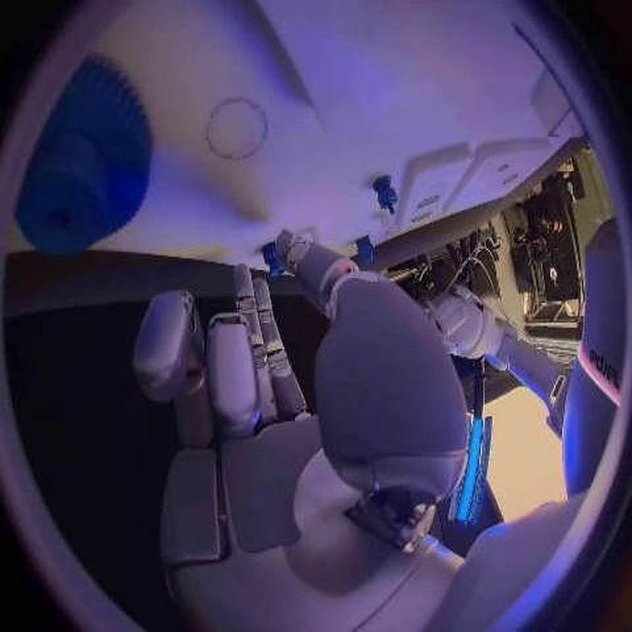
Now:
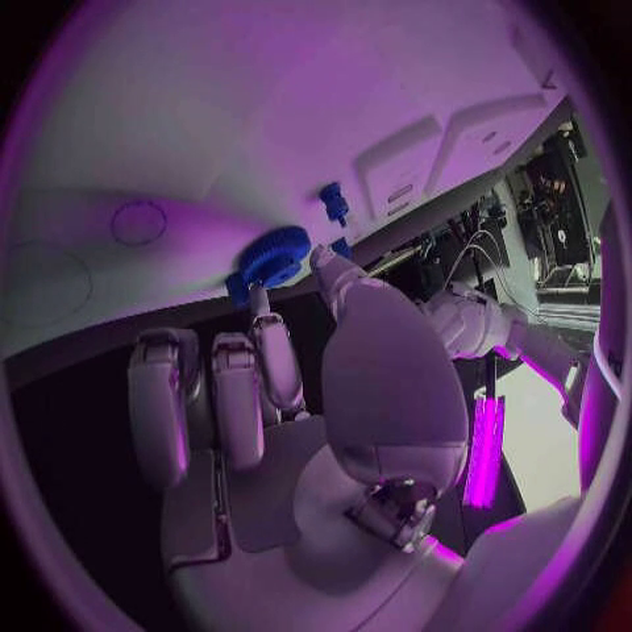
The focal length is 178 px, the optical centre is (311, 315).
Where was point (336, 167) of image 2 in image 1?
[393, 163]
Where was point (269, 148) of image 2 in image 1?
[368, 125]
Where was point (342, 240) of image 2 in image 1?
[367, 238]
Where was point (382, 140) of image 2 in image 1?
[431, 152]
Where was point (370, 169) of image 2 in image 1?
[419, 172]
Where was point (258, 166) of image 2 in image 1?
[353, 136]
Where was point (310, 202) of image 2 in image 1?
[365, 188]
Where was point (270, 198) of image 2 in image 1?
[343, 170]
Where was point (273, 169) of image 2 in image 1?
[359, 144]
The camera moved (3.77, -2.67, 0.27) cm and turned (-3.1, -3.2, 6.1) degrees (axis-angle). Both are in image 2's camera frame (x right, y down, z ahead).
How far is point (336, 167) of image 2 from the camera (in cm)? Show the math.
Match in image 1: (393, 163)
Lens distortion: too large to triangulate
Depth by eye: about 8.3 cm
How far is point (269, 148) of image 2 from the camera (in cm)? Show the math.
Match in image 1: (368, 125)
Lens distortion: too large to triangulate
Depth by eye: about 5.5 cm
